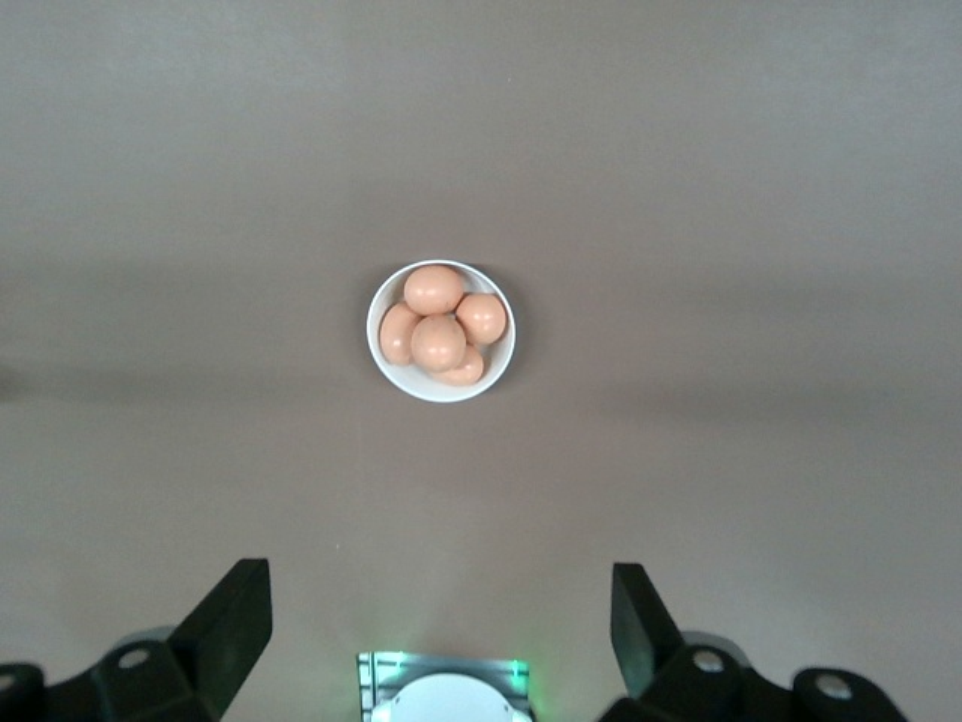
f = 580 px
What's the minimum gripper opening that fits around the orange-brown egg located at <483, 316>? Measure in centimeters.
3.5 cm

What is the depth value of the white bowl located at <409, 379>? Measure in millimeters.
Around 498 mm.

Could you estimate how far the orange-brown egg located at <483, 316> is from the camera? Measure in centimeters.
46.5 cm.

